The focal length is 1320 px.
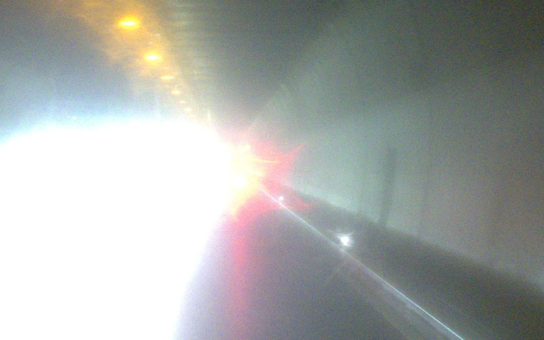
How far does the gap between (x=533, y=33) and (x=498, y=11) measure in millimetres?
2167

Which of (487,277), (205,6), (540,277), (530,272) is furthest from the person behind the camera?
(205,6)

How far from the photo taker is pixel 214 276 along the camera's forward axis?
28.6 m

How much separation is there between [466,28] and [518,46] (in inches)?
115

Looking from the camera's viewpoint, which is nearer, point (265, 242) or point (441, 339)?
point (441, 339)

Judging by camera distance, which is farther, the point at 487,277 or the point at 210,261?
the point at 210,261

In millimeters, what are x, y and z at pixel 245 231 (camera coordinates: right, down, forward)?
(-571, 1329, 28633)

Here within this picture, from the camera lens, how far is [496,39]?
16.6 m

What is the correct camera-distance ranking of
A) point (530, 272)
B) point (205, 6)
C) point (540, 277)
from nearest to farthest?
point (540, 277), point (530, 272), point (205, 6)

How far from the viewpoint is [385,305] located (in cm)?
1393

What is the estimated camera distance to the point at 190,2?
3038 cm

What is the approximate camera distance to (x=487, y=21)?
16887mm

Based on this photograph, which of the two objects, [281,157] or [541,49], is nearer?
[541,49]

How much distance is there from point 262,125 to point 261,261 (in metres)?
2.94

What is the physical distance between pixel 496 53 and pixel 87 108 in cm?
5645

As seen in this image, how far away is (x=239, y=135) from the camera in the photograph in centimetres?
2869

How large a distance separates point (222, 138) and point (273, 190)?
5.24 ft

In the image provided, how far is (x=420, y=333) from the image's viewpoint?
38.4 ft

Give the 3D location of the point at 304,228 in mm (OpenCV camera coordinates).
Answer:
(719, 1264, 28786)

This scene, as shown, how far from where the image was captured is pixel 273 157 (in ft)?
93.9

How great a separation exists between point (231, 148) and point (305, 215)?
2.16m

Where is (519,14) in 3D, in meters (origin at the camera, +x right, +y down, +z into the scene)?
(2.82, -1.76, 15.06)

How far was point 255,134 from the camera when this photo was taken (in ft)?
93.3
